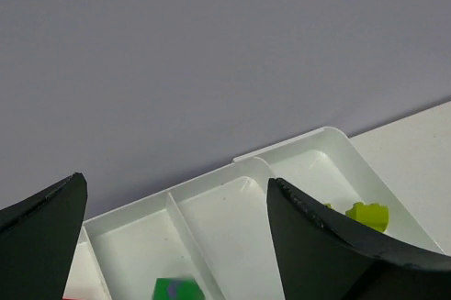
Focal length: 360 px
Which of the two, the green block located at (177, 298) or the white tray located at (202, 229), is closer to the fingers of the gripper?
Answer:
the green block
